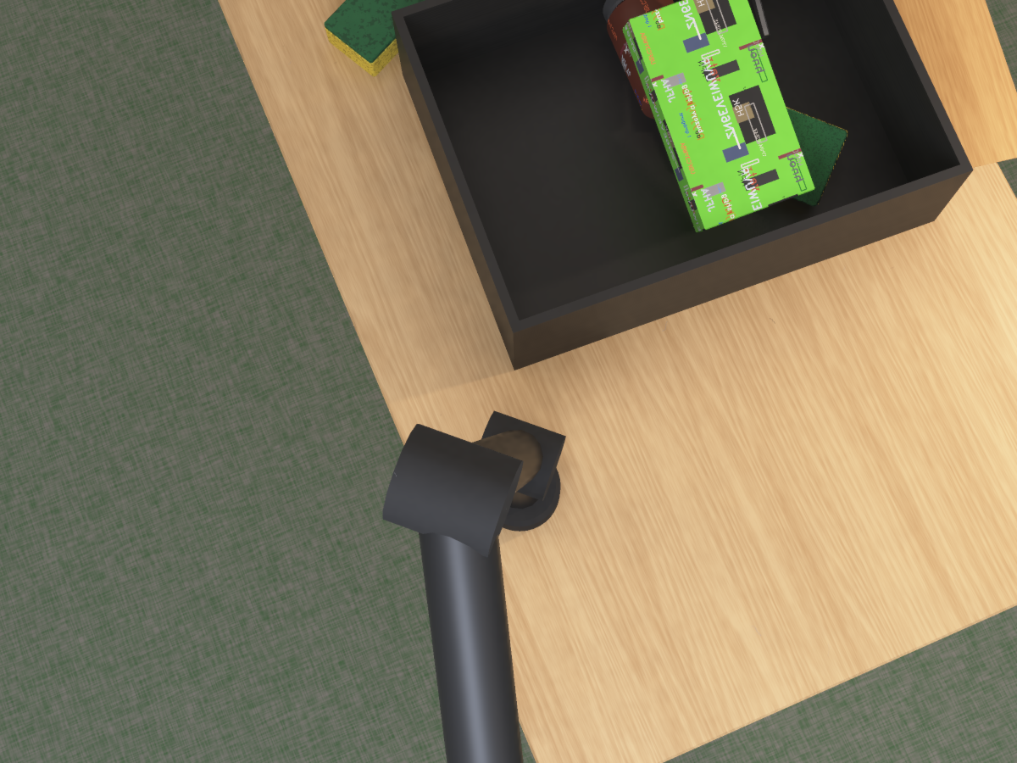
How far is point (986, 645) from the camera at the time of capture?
1.855 meters

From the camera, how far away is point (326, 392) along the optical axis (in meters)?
1.943

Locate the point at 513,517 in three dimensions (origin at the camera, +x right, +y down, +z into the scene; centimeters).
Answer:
(0.4, 11.3, 123.1)

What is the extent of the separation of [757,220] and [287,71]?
45.2cm

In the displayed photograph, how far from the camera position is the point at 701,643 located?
123.9 cm

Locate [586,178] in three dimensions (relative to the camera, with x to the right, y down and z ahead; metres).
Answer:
(0.071, -0.183, 1.337)

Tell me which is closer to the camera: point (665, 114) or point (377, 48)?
point (665, 114)

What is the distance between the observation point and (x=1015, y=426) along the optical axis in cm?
128.1

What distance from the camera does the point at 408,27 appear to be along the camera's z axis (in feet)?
4.166

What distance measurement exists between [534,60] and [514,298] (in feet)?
0.754

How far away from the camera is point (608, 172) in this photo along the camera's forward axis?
133.8cm

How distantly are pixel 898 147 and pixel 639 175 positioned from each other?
23.2 centimetres

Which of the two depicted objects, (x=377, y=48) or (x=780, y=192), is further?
(x=377, y=48)

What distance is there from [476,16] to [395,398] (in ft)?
1.117

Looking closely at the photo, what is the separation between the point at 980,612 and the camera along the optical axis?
1.243 meters

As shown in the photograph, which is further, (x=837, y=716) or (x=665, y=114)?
(x=837, y=716)

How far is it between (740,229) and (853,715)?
0.783m

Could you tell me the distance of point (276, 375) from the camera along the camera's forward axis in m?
1.950

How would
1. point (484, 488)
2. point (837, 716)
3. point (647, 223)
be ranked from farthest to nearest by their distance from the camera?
point (837, 716) > point (647, 223) > point (484, 488)

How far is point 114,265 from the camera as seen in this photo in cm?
198.9

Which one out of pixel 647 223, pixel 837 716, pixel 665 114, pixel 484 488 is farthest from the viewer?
pixel 837 716

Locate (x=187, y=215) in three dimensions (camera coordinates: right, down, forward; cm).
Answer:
(-43.4, -22.4, 200.5)

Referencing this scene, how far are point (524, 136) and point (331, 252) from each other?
0.204 metres
